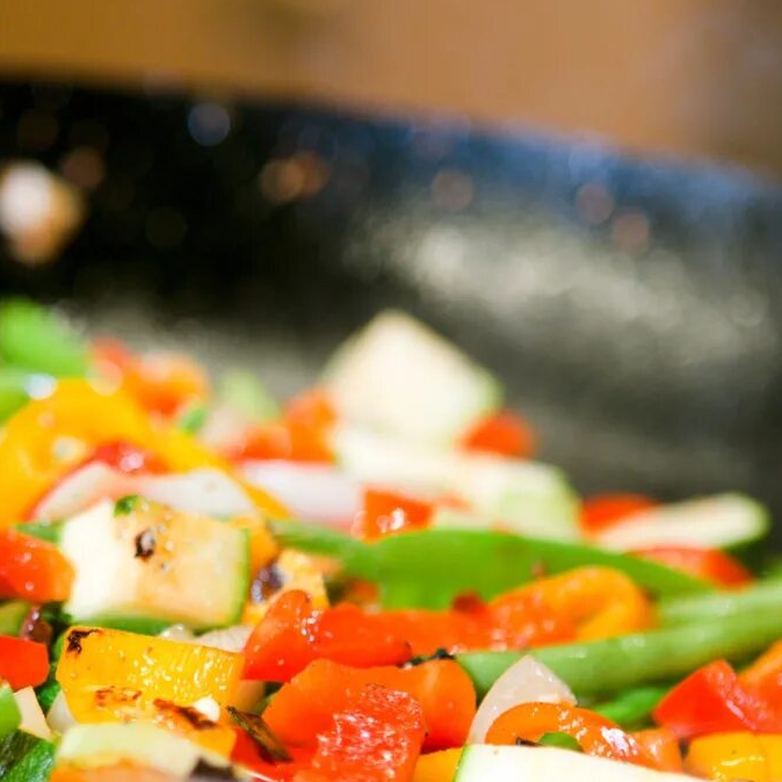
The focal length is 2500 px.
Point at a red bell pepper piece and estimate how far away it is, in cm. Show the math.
Position in the image: (352, 635)
Edges: (245, 645), (485, 627)
Apparent size = √((485 - 245)² + (645 - 627)²) = 241 px
Physical size ≈ 3.5 cm
Depth = focal length × physical size / apparent size = 2500 × 3.5 / 241 = 36.3 cm
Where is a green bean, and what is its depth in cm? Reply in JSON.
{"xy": [707, 631], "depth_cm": 39.4}
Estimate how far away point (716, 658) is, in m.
0.396
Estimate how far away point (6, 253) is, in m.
0.512
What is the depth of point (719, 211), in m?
0.482
